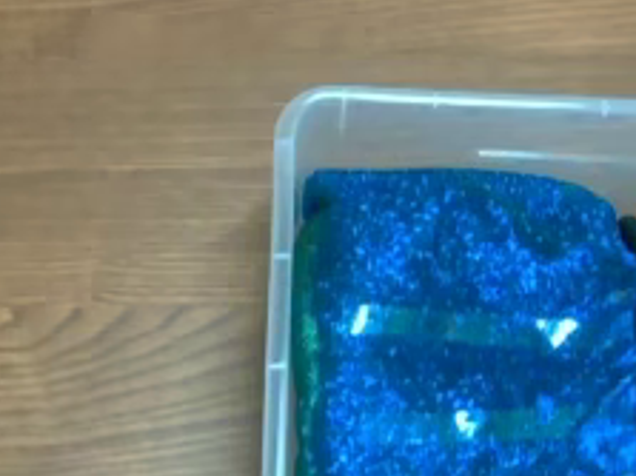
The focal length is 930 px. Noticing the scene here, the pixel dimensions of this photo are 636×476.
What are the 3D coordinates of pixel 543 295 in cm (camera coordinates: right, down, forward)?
(9.9, 2.6, 41.2)

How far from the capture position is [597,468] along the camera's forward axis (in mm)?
397

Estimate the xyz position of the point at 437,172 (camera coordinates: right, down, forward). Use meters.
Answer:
(0.055, -0.030, 0.435)

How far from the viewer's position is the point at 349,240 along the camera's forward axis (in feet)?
1.331

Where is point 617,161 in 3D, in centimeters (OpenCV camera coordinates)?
(15.2, -3.8, 48.1)

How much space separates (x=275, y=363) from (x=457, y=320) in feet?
0.265

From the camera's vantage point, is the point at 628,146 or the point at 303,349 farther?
the point at 628,146

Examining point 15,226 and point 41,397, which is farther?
point 15,226

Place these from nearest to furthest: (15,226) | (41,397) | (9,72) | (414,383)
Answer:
(414,383) < (41,397) < (15,226) < (9,72)

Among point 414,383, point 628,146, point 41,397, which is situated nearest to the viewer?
point 414,383

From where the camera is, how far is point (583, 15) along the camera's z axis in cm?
63.7

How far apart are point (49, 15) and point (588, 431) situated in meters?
0.433

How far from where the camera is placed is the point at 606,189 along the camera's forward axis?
50.6 centimetres

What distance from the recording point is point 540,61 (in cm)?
62.1

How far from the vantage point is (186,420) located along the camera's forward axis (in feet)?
1.688

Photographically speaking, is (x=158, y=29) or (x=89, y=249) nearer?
(x=89, y=249)

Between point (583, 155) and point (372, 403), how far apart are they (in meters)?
0.182

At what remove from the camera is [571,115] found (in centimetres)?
45.1

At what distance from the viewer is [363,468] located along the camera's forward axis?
1.257 ft

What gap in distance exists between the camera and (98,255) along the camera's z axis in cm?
55.2

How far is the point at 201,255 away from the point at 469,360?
21.1 cm

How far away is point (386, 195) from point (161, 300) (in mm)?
182

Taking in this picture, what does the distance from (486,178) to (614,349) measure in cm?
9.6
